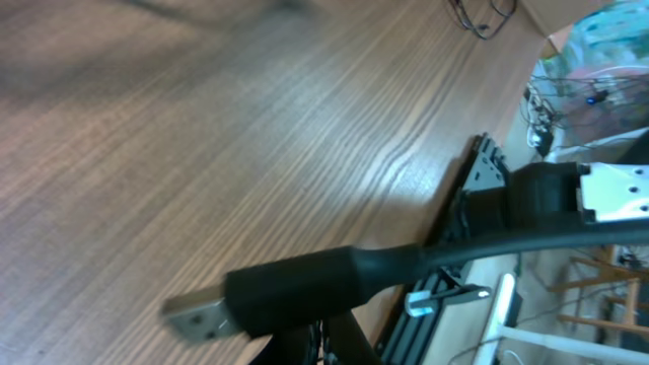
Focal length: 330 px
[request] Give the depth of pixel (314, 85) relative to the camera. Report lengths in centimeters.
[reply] 40.2 centimeters
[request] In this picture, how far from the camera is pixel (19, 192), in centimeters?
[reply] 25.1 centimeters
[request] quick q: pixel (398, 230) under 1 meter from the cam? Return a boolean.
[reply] true
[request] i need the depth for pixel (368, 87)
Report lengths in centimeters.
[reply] 44.5 centimeters
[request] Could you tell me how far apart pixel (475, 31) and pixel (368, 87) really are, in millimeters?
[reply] 301 millimeters
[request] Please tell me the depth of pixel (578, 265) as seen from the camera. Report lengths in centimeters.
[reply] 218.0 centimeters
